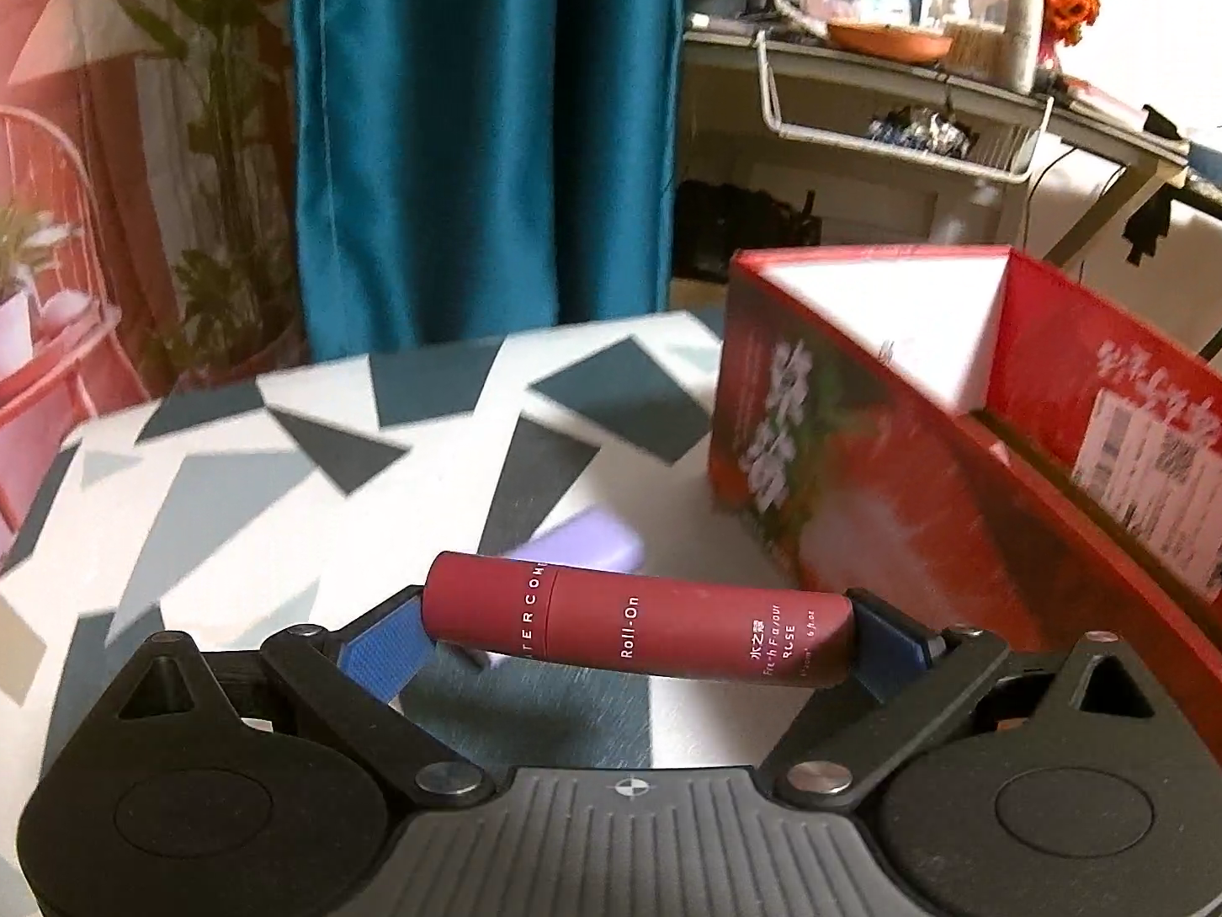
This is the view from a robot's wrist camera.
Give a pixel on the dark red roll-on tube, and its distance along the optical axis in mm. 638,629, 126 mm
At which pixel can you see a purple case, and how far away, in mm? 587,541, 264 mm
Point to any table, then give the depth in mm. 225,482, 310 mm
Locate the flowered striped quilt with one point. can't see any flowered striped quilt
